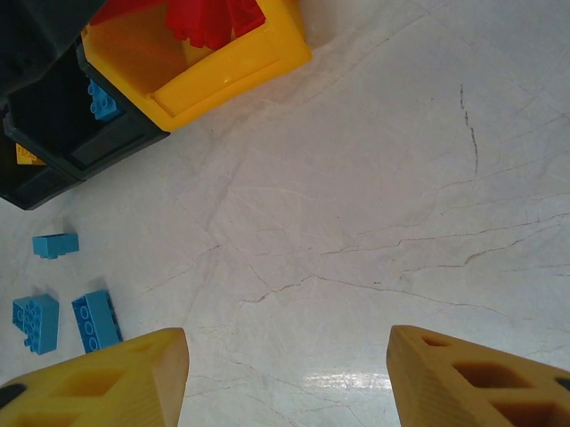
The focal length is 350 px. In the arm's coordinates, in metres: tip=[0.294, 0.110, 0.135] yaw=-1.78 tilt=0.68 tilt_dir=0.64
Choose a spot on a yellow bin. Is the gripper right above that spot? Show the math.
Yellow bin: pixel (175, 80)
Going straight down, the gripper lands at: (399, 269)
Gap right in the picture ≈ -0.124 m
Gap up in the picture ≈ 0.117 m
Picture right, in the arm's axes = (cos(yaw), sin(yaw)) = (cos(-1.78), sin(-1.78)) = (-0.208, -0.978)
Picture up, in the arm's axes = (-sin(yaw), cos(yaw)) = (0.978, -0.208)
Move = gap right * picture right + gap up * picture up = -0.124 * (-0.208, -0.978) + 0.117 * (0.978, -0.208) = (0.140, 0.097) m
Target = tip + move = (0.294, 0.110) + (0.140, 0.097) = (0.434, 0.207) m
Length of the move = sqrt(0.140^2 + 0.097^2) = 0.170 m
Lined up (within 0.02 m)? 0.170 >= 0.02, so no
